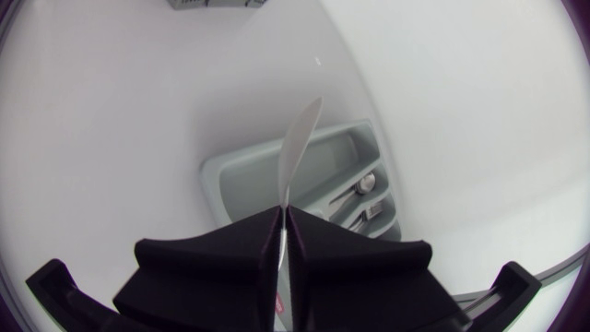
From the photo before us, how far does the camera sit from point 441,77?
0.485 m

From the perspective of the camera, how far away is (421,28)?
472mm

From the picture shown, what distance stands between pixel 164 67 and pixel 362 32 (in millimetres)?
669

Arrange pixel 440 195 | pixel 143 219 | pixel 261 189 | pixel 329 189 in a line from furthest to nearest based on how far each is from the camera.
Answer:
pixel 440 195, pixel 329 189, pixel 261 189, pixel 143 219

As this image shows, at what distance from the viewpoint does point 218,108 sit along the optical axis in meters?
0.240

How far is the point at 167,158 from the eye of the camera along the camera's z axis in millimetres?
183

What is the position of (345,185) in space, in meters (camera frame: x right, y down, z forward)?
(0.083, 0.043, 0.287)

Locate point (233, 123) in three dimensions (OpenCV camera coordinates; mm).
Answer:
(-65, -40, 250)

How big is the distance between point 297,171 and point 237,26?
26.2 cm

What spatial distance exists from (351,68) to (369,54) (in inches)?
4.02

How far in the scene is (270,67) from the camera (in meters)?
0.328

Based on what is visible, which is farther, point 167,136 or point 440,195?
point 440,195

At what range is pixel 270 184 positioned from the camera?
0.855ft

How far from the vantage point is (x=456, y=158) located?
1.666ft

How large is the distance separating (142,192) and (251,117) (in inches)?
6.51

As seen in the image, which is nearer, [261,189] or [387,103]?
[261,189]

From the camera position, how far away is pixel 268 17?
37.2 cm
